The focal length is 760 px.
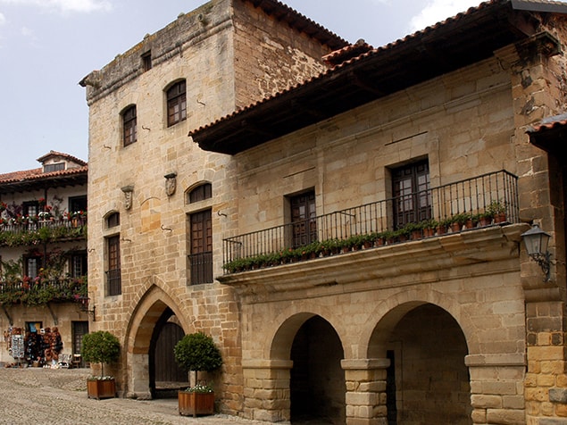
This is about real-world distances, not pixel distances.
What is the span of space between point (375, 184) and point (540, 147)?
3.76 m

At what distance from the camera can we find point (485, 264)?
1249 centimetres

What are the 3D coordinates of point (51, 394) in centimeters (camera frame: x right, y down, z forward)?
(-667, 522, 2159)

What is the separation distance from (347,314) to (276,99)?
4556mm

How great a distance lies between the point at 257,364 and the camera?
16881 millimetres

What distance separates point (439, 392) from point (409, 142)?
5190 mm

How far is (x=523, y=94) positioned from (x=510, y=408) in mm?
4928

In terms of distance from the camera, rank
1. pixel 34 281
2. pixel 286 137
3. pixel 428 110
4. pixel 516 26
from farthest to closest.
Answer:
pixel 34 281 → pixel 286 137 → pixel 428 110 → pixel 516 26

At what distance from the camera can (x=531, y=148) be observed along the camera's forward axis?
39.2ft

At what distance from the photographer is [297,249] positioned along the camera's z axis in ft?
50.6

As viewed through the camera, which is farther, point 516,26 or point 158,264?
point 158,264

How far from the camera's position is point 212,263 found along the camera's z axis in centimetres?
1886

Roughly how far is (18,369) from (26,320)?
3.00 meters

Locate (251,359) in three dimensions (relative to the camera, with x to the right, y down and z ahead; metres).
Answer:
(-0.73, 3.32, 17.13)

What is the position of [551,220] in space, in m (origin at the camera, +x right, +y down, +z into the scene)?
(4.00, 0.13, 11.50)

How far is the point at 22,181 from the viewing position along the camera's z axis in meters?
31.9

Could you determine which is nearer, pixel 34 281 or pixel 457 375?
pixel 457 375

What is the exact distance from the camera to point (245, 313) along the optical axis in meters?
17.4

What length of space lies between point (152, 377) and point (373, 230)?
32.7 ft

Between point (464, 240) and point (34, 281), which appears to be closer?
point (464, 240)

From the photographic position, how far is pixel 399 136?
1445 cm

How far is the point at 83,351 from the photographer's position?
2197 centimetres

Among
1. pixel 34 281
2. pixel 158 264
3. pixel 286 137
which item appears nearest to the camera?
pixel 286 137
